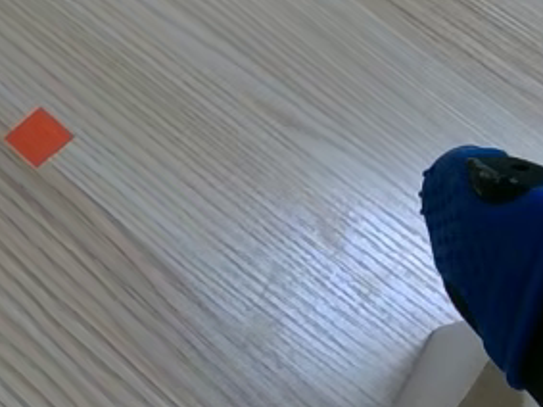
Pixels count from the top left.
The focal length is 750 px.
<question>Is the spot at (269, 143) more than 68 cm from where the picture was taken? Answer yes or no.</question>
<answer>no</answer>
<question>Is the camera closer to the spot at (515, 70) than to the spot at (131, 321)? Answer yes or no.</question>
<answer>no</answer>
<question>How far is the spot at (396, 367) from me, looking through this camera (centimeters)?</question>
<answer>29.5</answer>
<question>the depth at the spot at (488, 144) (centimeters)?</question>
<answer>33.7</answer>
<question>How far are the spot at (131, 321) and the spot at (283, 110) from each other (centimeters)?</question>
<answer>11.0</answer>
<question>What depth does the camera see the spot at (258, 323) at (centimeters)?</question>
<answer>28.8</answer>
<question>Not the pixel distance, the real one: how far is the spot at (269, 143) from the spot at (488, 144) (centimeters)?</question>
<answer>9.7</answer>
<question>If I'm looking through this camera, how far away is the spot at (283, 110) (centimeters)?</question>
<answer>32.1</answer>
